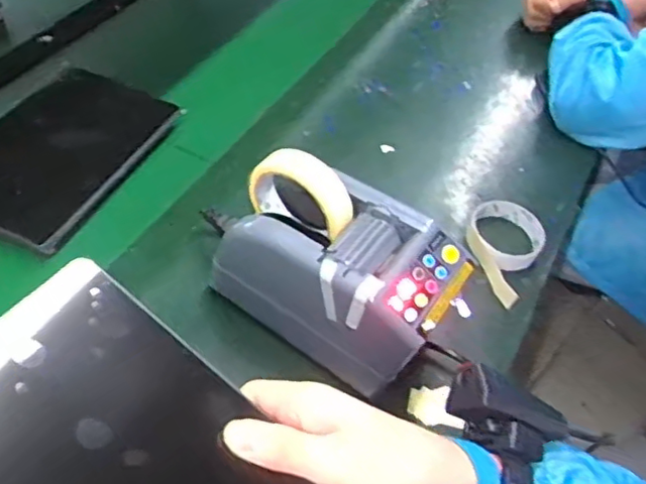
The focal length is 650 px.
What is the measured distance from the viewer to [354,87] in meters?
0.887

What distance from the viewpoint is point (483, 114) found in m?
0.877

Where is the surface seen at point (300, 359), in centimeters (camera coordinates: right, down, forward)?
(-2.2, 11.1, 61.2)

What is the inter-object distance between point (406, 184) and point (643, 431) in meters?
0.900

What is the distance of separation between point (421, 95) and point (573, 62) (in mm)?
202

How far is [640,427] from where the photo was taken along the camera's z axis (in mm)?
1363

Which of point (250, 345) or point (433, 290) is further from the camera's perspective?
point (250, 345)

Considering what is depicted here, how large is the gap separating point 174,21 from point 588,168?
1.002m

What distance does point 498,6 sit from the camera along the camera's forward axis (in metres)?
1.076

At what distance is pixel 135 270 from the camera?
2.140ft

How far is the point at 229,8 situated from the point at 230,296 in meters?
1.514

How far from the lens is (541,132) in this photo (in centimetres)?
87.2

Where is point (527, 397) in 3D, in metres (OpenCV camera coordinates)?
(0.123, 0.094, 0.394)

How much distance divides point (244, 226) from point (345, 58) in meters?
0.434

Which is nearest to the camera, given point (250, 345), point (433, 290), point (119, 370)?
point (119, 370)

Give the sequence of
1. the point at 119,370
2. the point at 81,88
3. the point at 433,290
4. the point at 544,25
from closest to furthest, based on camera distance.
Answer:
1. the point at 119,370
2. the point at 433,290
3. the point at 81,88
4. the point at 544,25

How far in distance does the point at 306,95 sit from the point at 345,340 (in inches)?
16.59

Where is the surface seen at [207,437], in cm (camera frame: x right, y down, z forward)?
(-5.8, 9.8, 32.3)

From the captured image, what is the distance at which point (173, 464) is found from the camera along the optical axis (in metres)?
0.310

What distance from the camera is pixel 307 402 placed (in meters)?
0.339

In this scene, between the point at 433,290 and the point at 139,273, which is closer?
the point at 433,290

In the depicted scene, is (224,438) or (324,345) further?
(324,345)

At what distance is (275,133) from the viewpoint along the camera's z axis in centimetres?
80.2
